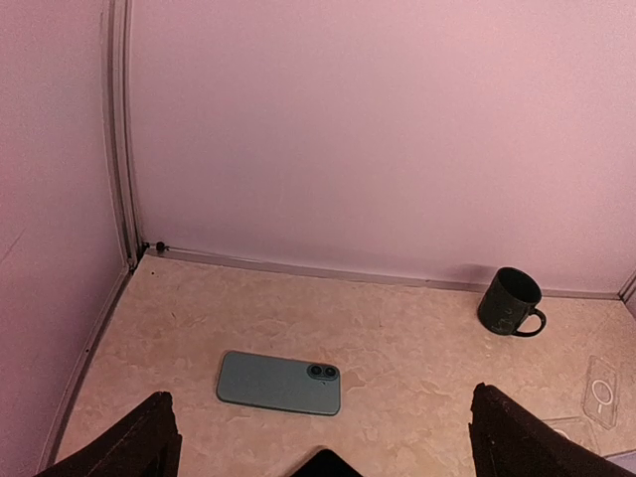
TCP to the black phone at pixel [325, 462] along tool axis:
0.122 metres
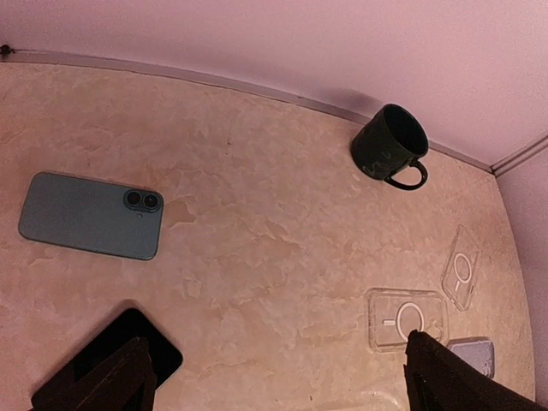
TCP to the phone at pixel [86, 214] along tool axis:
0.163 metres
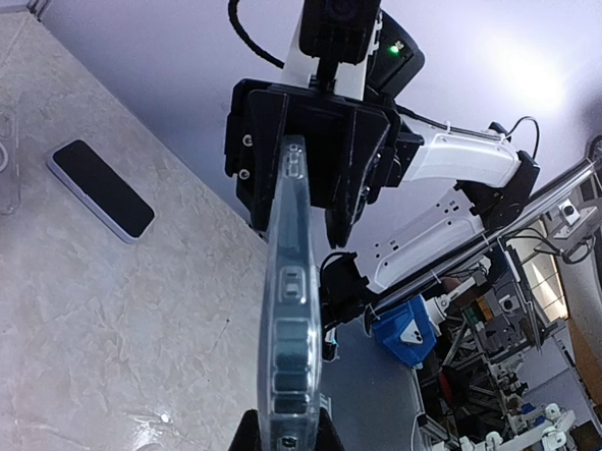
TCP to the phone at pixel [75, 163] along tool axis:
0.322 metres
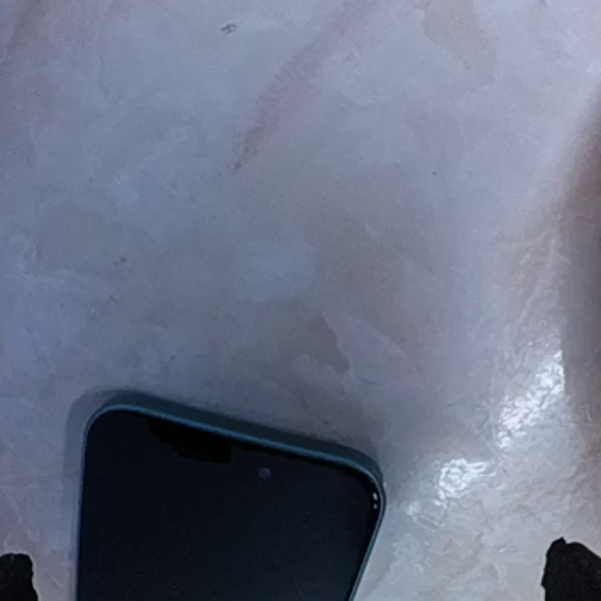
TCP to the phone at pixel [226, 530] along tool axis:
0.033 metres
